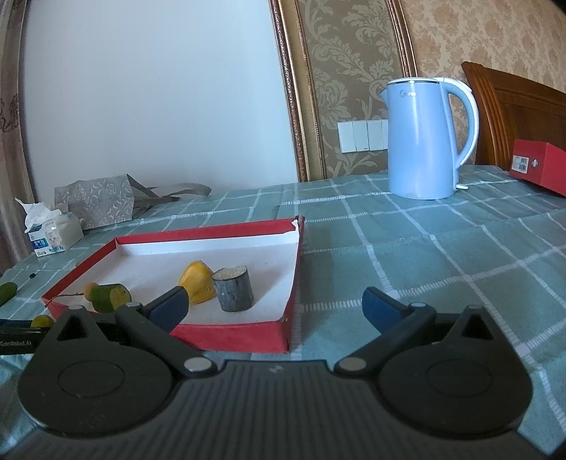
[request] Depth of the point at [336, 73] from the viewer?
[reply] 65.0 cm.
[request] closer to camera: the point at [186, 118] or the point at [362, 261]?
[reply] The point at [362, 261].
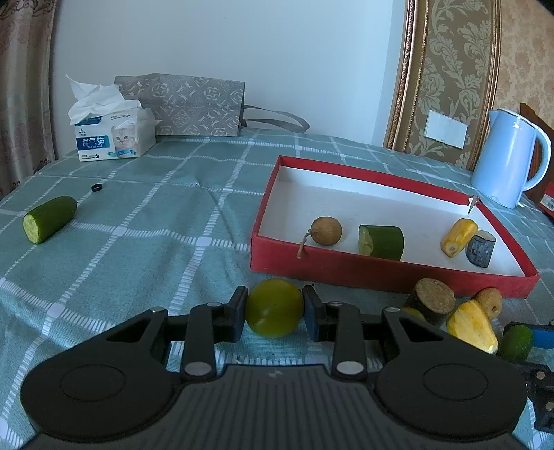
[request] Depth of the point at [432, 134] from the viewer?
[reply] 67.5 cm.
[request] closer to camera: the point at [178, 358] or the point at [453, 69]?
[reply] The point at [178, 358].
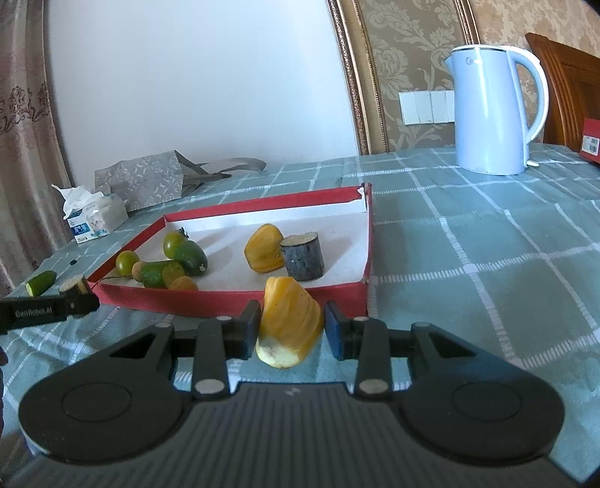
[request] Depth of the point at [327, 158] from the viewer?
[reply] 82.2 cm.
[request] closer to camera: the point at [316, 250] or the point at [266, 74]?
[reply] The point at [316, 250].
